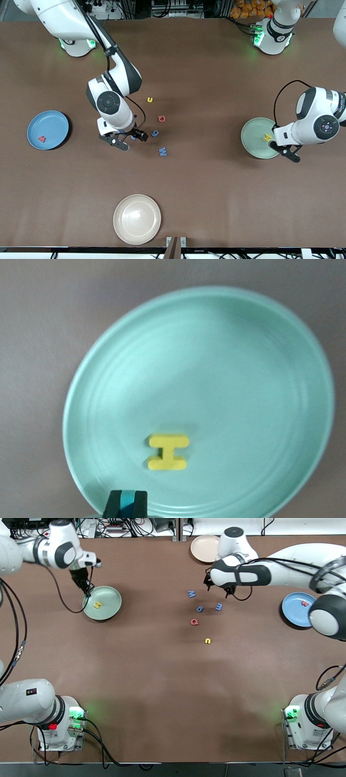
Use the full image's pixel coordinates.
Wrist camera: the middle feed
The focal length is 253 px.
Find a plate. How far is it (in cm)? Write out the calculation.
Position in the image: (226, 357)
Edges: (72, 381), (329, 434)
Size in the image = √((329 - 72)² + (434 - 381)²) = 262 px
True size ≈ 19.5 cm
Distance from the camera = focal length × true size / size in the image = 253 × 19.5 / 262 = 18.8 cm
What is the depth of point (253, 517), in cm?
21.9
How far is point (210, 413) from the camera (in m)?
0.204
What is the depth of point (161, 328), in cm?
17.4
